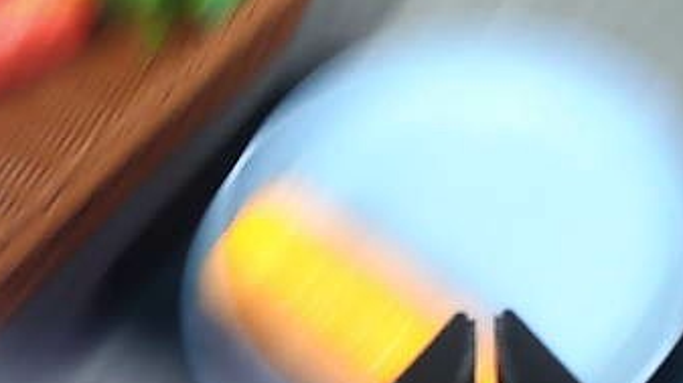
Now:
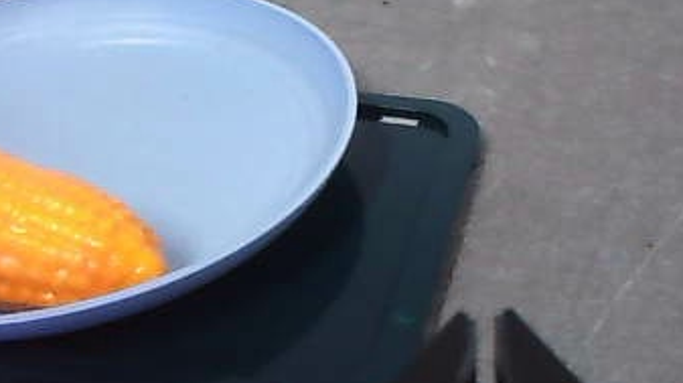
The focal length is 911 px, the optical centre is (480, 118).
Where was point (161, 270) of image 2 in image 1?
out of view
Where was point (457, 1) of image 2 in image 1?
out of view
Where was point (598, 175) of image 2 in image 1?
out of view
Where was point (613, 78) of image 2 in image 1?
out of view
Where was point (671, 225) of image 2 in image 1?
out of view
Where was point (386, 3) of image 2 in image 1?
out of view
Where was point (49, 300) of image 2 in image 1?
out of view
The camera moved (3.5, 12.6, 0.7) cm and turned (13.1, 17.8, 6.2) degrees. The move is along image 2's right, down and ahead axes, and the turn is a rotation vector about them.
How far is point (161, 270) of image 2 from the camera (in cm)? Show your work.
Same point in image 1: out of view, so can't triangulate
Estimated depth ≈ 27.1 cm
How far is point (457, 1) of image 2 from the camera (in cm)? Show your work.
Same point in image 1: out of view, so can't triangulate
Estimated depth ≈ 47.8 cm
